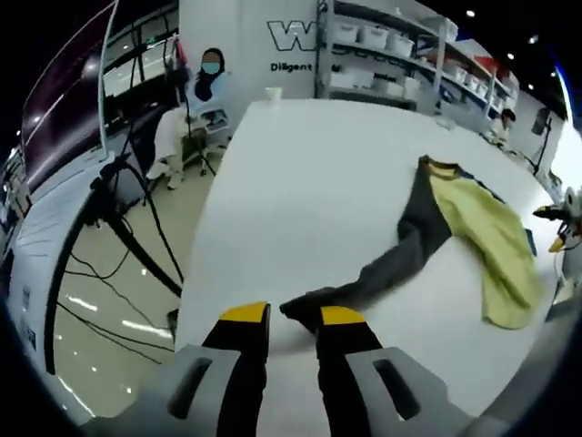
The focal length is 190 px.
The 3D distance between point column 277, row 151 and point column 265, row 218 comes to 20.1 cm.
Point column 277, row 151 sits 40.1 cm from the camera.
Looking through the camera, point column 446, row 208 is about 24.9 cm away.
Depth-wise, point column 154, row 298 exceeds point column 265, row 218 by 62.5 cm.
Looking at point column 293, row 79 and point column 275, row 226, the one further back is point column 293, row 79.
